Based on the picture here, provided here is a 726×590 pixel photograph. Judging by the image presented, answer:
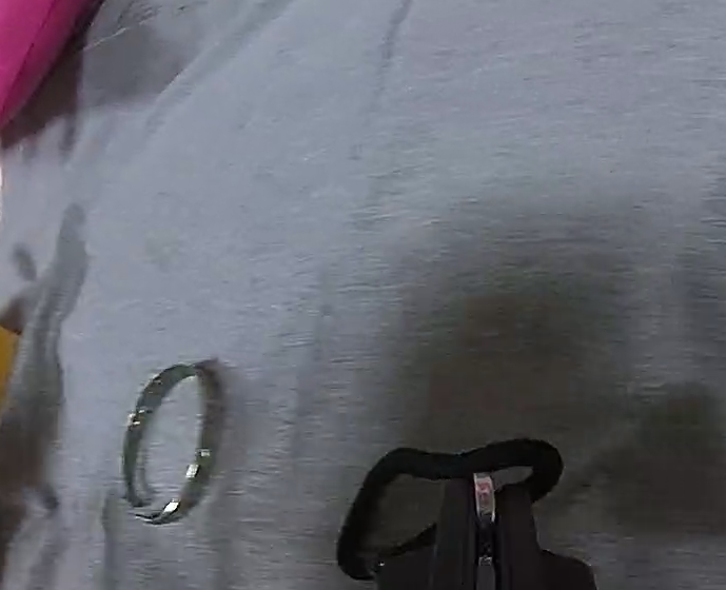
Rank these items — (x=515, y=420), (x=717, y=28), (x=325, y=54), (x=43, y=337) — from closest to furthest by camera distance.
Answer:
(x=515, y=420) < (x=717, y=28) < (x=325, y=54) < (x=43, y=337)

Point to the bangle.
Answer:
(171, 439)

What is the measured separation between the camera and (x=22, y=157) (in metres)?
0.58

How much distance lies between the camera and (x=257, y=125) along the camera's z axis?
12.84 inches

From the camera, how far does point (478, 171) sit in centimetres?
20.8

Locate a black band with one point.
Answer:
(408, 485)

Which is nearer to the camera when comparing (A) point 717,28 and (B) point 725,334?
(B) point 725,334

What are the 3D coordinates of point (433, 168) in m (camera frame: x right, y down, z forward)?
(0.024, -0.044, 0.222)

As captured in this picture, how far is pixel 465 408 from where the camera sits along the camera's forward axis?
6.56 inches

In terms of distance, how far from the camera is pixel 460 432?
164mm

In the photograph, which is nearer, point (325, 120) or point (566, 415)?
point (566, 415)

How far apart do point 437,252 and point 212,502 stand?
4.39 inches

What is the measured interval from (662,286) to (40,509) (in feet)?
0.99

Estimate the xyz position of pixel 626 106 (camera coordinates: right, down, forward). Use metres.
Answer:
(0.081, -0.060, 0.186)

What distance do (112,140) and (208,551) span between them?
385 mm

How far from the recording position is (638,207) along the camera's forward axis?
16.5cm

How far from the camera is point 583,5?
22.5 cm

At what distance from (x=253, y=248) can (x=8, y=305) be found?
290mm

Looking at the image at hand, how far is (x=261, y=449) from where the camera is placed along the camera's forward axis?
0.20 meters
